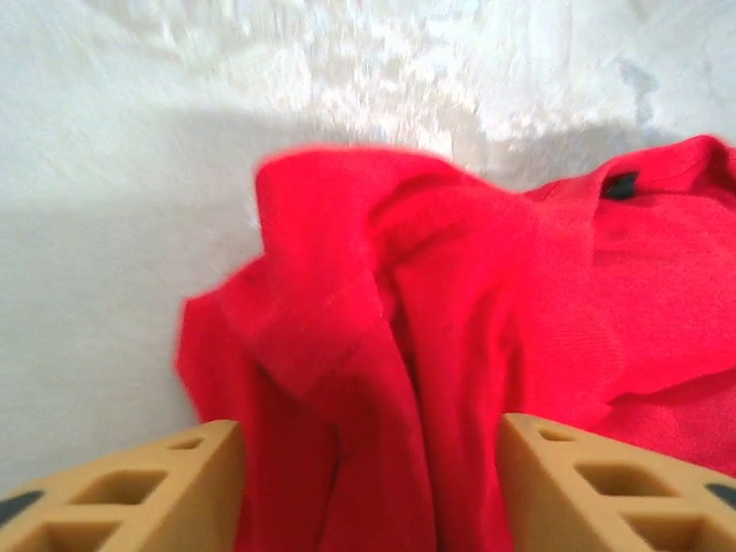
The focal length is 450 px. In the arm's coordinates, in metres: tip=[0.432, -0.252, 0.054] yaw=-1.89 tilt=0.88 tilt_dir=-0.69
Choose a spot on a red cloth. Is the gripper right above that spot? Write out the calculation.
Red cloth: pixel (420, 301)
Spot straight below the gripper: (351, 436)
Offset right in the picture ~ 0.017 m
Offset up in the picture ~ 0.033 m
Picture right, in the arm's axes = (cos(yaw), sin(yaw)) = (cos(-1.89), sin(-1.89)) = (-0.314, -0.949)
Picture up, in the arm's axes = (-sin(yaw), cos(yaw)) = (0.949, -0.314)
Move = offset right * picture right + offset up * picture up = 0.017 * (-0.314, -0.949) + 0.033 * (0.949, -0.314) = (0.026, -0.026) m
New position = tip + move = (0.432, -0.252) + (0.026, -0.026) = (0.458, -0.278) m
Length of the move = sqrt(0.026**2 + (-0.026)**2) = 0.037 m
Lined up (within 0.02 m)? 0.037 >= 0.02, so no
